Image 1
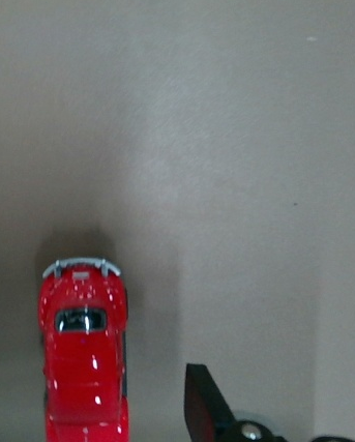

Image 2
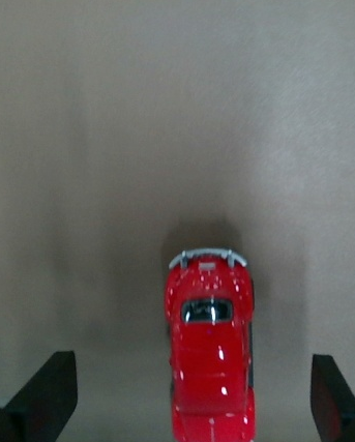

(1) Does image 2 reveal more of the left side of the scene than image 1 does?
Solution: Yes.
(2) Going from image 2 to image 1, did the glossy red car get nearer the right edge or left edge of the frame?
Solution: Left edge.
